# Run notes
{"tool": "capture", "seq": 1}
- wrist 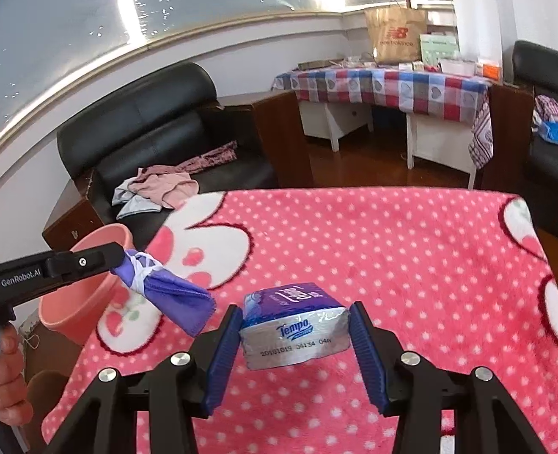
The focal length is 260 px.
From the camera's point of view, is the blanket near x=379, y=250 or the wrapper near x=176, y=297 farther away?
blanket
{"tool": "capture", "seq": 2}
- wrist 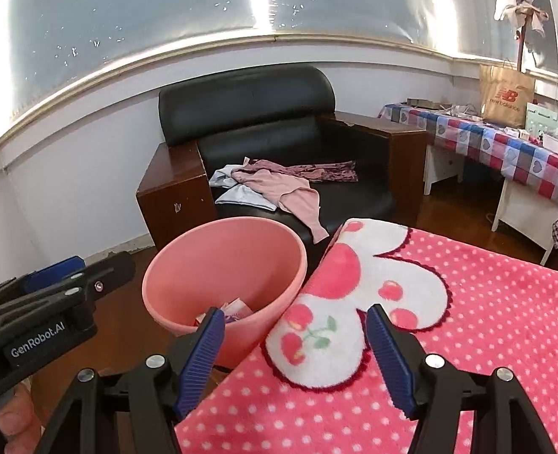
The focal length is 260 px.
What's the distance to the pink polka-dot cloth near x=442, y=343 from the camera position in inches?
8.4
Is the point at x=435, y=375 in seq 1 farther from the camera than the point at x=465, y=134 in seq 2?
no
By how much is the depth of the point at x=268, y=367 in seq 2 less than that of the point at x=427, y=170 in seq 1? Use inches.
39.3
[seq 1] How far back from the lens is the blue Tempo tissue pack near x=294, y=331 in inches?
4.2
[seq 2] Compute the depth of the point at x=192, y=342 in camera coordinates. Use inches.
3.3
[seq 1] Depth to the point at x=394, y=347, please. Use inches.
3.1
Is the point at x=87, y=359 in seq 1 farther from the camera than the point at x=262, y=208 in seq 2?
no
